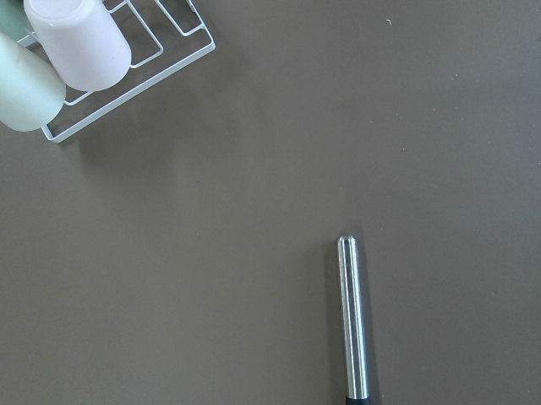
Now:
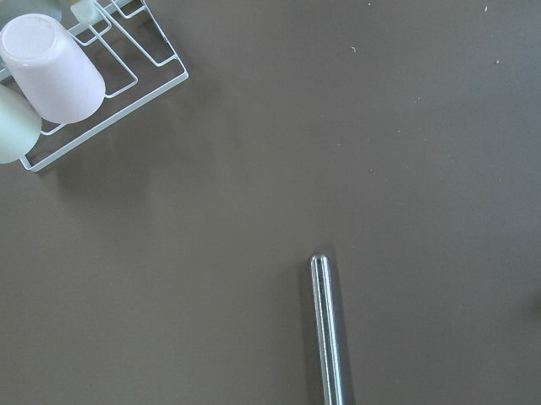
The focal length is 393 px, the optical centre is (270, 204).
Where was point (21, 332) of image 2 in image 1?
[41, 305]
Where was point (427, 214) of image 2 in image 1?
[461, 197]
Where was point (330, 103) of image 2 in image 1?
[363, 78]
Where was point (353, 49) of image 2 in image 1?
[389, 21]
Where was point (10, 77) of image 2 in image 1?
[36, 43]
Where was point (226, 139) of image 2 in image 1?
[253, 114]
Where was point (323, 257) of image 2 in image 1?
[351, 238]
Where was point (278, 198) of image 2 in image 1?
[305, 176]
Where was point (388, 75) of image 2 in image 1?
[425, 50]
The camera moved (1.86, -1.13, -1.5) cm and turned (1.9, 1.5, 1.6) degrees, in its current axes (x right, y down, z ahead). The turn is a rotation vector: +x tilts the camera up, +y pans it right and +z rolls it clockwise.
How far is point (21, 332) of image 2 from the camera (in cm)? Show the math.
Match in image 1: (41, 305)
Lens distortion: small
Without the rotation = (41, 305) rotated by (-1.9, -1.5, -1.6) degrees = (28, 327)
Parallax in x = 28 - 21 = 7 px, too small to triangulate
Depth ≈ 46.6 cm
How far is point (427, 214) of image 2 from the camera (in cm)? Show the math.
Match in image 1: (461, 197)
Lens distortion: small
Without the rotation = (461, 197) rotated by (-1.9, -1.5, -1.6) degrees = (448, 205)
Parallax in x = 448 - 427 = 21 px
Pixels from centre = 448 - 270 = 178 px
Depth = (focal length × move right - pixels from centre × move ahead) / parallax = (393 × 1.86 - 178 × (-1.5)) / 21 = (730.98 - (-267)) / 21 = 997.98 / 21 = 47.5 cm
